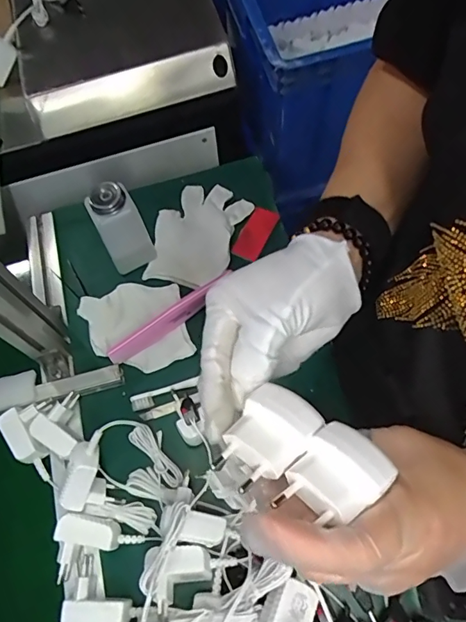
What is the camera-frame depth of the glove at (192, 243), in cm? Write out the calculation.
Edge pixels: (219, 184), (175, 283)
Physical size parallel to the image plane: about 13.9 cm
Size in the image = sqrt((219 - 175)^2 + (283 - 184)^2) = 108 px
Focal length: about 460 px
Depth = focal length * physical size / size in the image = 460 * 13.9 / 108 = 59.2 cm
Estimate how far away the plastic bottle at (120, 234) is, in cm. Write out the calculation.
Edge pixels: (99, 184), (141, 267)
Physical size parallel to the image plane: about 10.7 cm
Size in the image = sqrt((141 - 99)^2 + (267 - 184)^2) = 93 px
Depth = focal length * physical size / size in the image = 460 * 10.7 / 93 = 52.9 cm
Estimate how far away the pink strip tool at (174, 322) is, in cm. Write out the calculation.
Edge pixels: (108, 357), (229, 272)
Physical size parallel to the image plane: about 17.2 cm
Size in the image = sqrt((229 - 108)^2 + (357 - 272)^2) = 148 px
Depth = focal length * physical size / size in the image = 460 * 17.2 / 148 = 53.5 cm
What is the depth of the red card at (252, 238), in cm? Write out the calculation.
Edge pixels: (268, 209), (241, 258)
Physical size parallel to the image plane: about 7.1 cm
Size in the image = sqrt((268 - 241)^2 + (258 - 209)^2) = 56 px
Depth = focal length * physical size / size in the image = 460 * 7.1 / 56 = 58.3 cm
